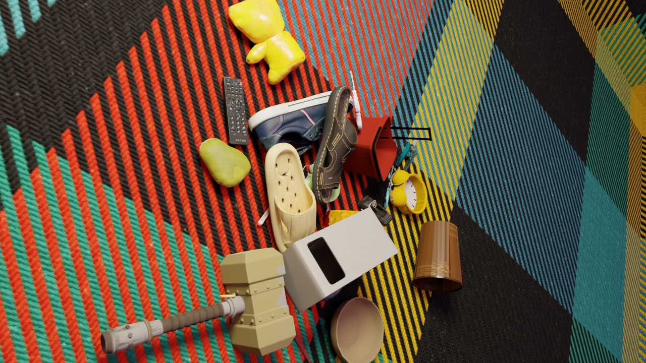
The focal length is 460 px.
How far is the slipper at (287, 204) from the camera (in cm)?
98.4
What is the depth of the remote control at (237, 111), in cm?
99.0
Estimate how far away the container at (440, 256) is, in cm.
127.3
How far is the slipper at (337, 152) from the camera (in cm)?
102.2
